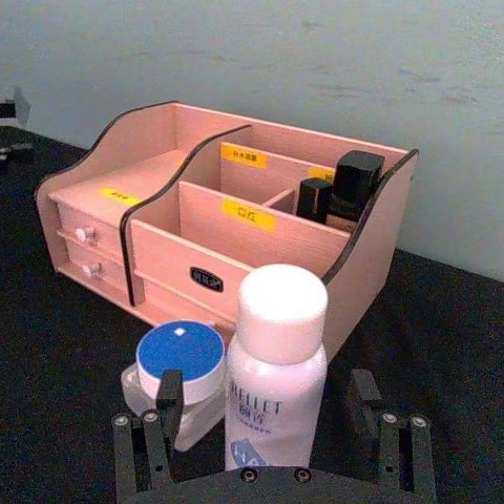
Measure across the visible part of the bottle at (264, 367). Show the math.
Physical span ≈ 4.1 cm
Endpoints: (226, 366), (325, 369)
Apparent span = √((325 - 226)² + (369 - 366)²) = 99 px
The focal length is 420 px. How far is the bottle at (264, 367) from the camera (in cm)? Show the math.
Distance = focal length × physical span / apparent span = 420 × 4.1 / 99 = 17.4 cm
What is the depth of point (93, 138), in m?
0.724
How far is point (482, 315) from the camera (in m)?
0.375
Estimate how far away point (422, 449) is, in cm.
12.4
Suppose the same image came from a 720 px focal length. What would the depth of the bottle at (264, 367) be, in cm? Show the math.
Distance = focal length × physical span / apparent span = 720 × 4.1 / 99 = 29.8 cm
